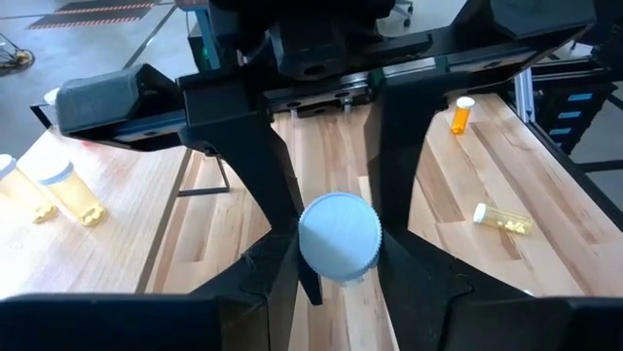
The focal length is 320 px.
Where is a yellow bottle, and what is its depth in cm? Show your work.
Position in the image: (465, 102)
Endpoints: (454, 132), (467, 98)
Apparent size = sqrt((467 - 454)^2 + (132 - 98)^2) = 36 px
True size: about 6.1 cm
Distance from the camera = focal length * true size / apparent size = 320 * 6.1 / 36 = 54.2 cm
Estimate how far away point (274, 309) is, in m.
0.06
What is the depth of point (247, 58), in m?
0.11
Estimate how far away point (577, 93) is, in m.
0.63
